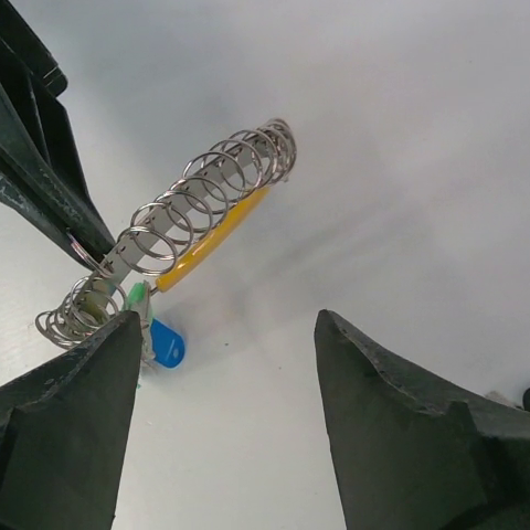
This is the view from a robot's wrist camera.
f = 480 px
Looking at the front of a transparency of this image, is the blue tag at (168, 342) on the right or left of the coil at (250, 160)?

left

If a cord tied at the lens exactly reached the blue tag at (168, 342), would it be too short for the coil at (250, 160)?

no

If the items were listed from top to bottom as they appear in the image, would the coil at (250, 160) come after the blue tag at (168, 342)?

no

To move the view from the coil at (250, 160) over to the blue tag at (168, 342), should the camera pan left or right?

left

